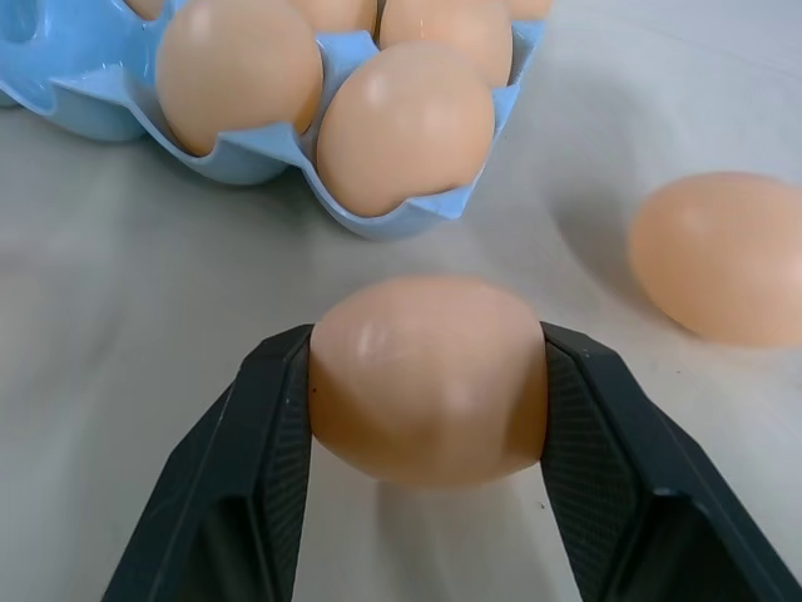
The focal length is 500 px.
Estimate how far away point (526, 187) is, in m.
0.156
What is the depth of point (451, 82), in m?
0.111
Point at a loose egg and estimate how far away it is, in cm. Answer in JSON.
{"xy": [426, 378], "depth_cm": 7.9}
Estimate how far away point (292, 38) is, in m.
0.117
